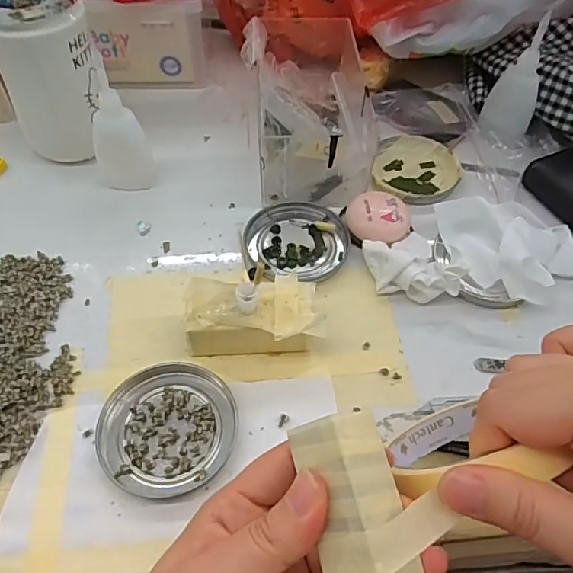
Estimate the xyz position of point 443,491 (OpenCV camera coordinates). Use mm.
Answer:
(54, 71, 176)

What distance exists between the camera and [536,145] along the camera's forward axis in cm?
46.9

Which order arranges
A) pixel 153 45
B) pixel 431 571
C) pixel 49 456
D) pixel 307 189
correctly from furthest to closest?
pixel 153 45 > pixel 307 189 > pixel 49 456 > pixel 431 571

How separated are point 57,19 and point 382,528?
0.390 m

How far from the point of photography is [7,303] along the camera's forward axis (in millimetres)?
351

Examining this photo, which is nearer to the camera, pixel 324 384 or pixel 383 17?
pixel 324 384

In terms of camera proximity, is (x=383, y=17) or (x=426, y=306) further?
(x=383, y=17)

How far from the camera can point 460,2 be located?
45.1cm

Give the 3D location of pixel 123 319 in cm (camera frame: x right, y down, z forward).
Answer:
(-11.3, 2.3, 35.1)

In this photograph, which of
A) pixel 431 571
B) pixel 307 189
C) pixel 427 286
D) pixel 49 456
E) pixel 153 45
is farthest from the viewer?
pixel 153 45

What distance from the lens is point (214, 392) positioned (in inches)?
12.43

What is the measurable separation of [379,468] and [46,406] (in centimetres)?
21.9

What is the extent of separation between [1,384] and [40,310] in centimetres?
5.8

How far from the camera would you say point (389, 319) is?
1.167ft

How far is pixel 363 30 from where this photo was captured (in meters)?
0.445

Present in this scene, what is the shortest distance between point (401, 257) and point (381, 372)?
3.26 inches

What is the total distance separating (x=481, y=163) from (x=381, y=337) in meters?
0.202

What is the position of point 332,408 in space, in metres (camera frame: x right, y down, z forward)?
(0.028, 0.075, 0.313)

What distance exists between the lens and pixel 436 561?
178 millimetres

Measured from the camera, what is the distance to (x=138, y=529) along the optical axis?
10.58 inches

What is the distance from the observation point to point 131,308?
357 mm

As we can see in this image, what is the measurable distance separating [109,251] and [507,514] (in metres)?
0.318

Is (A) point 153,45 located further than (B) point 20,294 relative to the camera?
Yes
